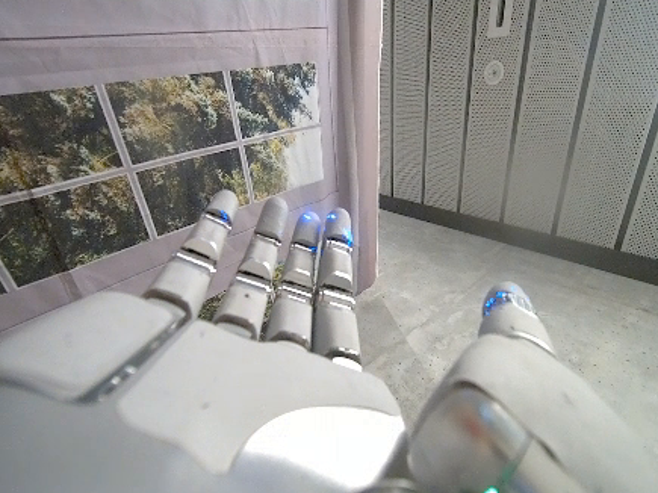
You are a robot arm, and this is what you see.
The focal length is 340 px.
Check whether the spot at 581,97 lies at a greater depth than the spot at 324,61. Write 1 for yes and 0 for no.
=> 1
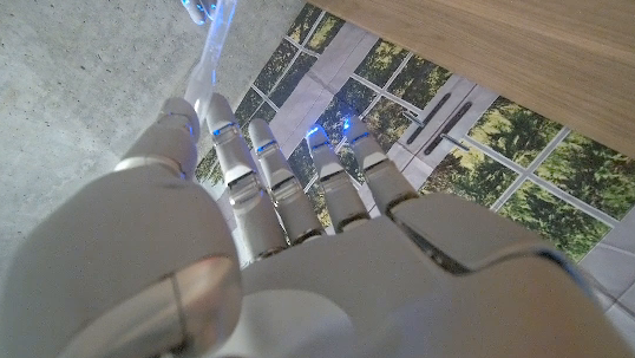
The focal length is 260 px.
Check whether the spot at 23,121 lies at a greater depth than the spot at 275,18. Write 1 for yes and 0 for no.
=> 0
